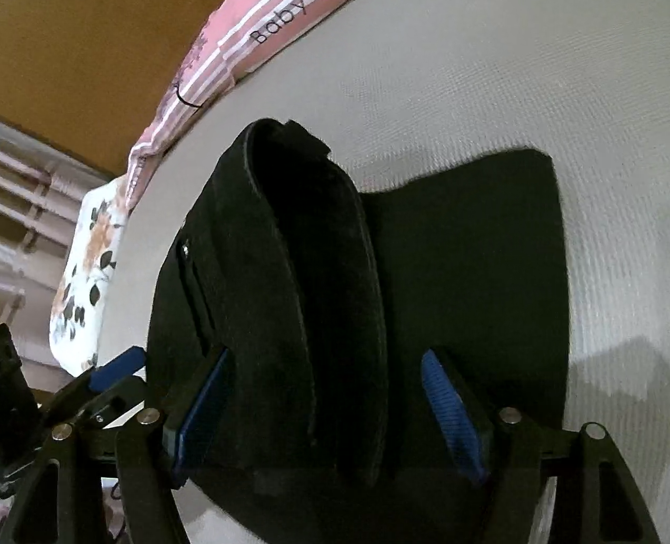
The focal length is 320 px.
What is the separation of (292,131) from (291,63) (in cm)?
26.4

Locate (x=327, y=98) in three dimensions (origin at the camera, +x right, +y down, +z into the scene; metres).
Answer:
(-0.006, -0.147, 0.250)

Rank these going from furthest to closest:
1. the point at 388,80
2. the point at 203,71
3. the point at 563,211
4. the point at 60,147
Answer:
the point at 60,147 > the point at 203,71 > the point at 388,80 > the point at 563,211

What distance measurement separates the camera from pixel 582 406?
0.270 ft

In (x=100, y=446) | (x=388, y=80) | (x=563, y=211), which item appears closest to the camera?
(x=100, y=446)

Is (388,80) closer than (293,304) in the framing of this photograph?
No

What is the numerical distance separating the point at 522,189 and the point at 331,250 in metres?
0.090

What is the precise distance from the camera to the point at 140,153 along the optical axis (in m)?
0.595

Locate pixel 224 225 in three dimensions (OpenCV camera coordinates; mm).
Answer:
(-52, -22, 146)

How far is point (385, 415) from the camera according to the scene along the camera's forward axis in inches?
4.99

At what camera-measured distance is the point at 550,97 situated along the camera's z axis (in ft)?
0.396

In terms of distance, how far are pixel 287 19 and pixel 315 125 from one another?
0.706 ft

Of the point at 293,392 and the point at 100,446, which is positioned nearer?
the point at 100,446

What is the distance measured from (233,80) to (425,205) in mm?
431

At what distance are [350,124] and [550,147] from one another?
0.142 m

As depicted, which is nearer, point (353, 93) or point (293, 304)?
point (293, 304)

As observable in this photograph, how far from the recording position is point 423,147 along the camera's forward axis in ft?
0.552

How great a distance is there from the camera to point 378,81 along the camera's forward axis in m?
0.213

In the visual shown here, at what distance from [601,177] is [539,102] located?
0.179 feet

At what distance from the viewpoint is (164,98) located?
0.513 metres

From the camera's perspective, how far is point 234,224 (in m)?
0.141

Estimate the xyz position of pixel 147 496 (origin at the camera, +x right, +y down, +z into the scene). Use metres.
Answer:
(-0.037, 0.045, 0.045)

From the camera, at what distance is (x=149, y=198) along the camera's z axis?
614 mm
